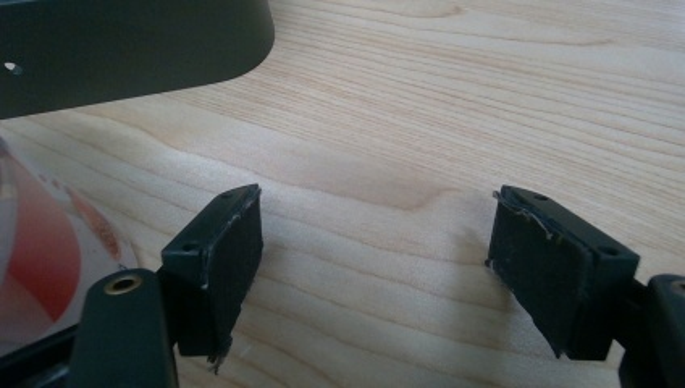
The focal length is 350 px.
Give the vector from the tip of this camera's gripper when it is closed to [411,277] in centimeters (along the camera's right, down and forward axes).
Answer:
(1.1, 1.8, -1.1)

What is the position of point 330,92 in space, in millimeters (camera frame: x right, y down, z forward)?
(-4, -39, 137)

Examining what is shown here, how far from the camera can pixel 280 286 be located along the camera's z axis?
10.0 cm

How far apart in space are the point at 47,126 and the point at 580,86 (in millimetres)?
205

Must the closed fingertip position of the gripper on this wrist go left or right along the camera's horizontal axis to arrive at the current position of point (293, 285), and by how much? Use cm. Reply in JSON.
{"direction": "left", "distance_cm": 2.3}

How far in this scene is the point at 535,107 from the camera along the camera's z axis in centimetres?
13.2

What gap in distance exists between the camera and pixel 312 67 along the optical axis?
144 millimetres

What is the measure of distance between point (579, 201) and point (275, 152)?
102 mm

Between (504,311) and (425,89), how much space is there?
0.277 ft

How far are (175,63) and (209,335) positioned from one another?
9.8cm

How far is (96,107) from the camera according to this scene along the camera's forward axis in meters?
0.134

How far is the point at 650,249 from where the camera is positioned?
105 mm

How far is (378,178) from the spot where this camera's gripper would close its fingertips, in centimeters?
1.3

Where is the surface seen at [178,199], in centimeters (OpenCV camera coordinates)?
(-5.3, 0.2, 11.4)

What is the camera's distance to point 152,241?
0.107m

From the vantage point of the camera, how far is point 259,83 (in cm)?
13.9

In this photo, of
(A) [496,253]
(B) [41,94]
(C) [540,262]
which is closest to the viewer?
(C) [540,262]

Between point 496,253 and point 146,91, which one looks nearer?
point 496,253

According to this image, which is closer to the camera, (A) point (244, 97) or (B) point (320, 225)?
(B) point (320, 225)

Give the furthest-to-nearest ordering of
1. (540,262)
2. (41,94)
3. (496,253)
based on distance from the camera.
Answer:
(41,94) → (496,253) → (540,262)

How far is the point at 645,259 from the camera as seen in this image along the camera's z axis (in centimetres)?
10.3

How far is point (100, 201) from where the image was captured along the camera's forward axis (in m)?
0.114

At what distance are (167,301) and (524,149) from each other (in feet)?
0.386

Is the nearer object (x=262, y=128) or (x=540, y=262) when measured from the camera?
(x=540, y=262)

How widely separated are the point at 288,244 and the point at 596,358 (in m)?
0.078

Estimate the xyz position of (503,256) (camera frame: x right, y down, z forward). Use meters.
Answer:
(0.040, 0.015, 0.086)

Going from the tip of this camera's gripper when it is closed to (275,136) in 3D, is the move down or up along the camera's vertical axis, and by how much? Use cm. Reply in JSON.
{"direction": "up", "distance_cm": 2.7}
